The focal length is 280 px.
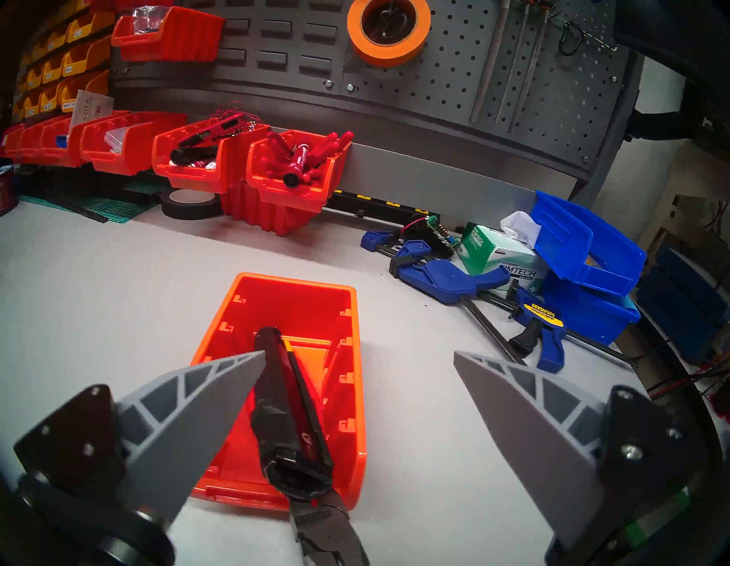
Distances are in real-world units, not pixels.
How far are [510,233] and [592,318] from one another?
0.185m

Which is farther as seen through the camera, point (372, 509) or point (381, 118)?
point (381, 118)

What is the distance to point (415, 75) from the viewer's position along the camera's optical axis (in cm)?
39.4

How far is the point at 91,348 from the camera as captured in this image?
0.698 ft

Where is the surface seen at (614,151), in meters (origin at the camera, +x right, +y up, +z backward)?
(0.445, 0.226, -0.393)

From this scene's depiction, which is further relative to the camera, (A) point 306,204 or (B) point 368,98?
(B) point 368,98

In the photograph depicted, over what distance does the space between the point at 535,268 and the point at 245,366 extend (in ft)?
1.539

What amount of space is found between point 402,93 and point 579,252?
345 millimetres

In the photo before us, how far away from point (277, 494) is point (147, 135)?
1.566 ft

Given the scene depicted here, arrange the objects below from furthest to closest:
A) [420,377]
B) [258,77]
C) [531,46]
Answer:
[258,77]
[531,46]
[420,377]

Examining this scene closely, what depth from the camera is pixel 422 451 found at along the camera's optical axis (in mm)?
211

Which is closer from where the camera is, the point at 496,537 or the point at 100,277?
the point at 496,537

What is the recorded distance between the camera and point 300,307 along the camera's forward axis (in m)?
0.251

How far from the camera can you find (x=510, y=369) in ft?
0.272

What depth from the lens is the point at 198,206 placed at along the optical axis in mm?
445

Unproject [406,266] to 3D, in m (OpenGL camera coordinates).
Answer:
(0.070, 0.021, -0.413)

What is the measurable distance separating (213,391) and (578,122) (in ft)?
1.946

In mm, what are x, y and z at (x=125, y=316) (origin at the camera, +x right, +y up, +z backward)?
(-242, -37, -255)

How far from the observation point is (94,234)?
35.6 centimetres

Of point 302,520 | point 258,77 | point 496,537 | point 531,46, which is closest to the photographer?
point 302,520

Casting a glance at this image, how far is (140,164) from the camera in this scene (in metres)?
0.359

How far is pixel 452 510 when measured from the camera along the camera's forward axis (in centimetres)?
17.5

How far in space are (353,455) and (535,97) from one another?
0.537 meters
